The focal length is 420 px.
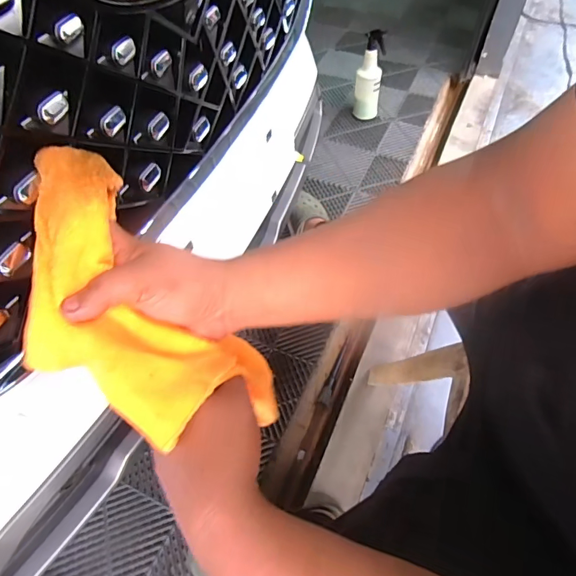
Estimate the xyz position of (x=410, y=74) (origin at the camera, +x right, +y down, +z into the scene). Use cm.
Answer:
(52.2, -91.1, 178.6)

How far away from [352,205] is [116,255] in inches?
43.18

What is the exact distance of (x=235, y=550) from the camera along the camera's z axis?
25.3cm

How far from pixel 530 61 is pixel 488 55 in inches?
13.28

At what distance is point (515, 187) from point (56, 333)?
342 mm

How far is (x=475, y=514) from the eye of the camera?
12.36 inches

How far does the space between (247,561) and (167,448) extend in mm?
87

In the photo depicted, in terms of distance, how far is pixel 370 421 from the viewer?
919mm

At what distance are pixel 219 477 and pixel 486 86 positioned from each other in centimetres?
193.9

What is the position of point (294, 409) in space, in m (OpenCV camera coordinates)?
(0.015, 0.274, 0.945)

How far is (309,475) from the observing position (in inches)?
35.49

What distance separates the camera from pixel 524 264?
1.050ft

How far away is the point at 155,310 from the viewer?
0.988 feet

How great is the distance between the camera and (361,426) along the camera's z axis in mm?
910

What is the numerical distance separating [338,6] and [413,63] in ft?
1.97

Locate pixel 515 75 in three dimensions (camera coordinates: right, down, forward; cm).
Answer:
(97.9, -91.2, 180.3)

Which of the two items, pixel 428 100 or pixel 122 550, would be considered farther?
pixel 428 100

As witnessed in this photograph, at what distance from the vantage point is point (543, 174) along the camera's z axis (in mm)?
277

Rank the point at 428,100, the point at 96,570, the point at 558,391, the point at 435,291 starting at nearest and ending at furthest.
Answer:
the point at 558,391 < the point at 435,291 < the point at 96,570 < the point at 428,100

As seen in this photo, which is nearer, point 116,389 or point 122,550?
point 116,389

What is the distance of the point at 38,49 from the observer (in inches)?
10.37

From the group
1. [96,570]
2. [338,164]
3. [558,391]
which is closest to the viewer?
[558,391]
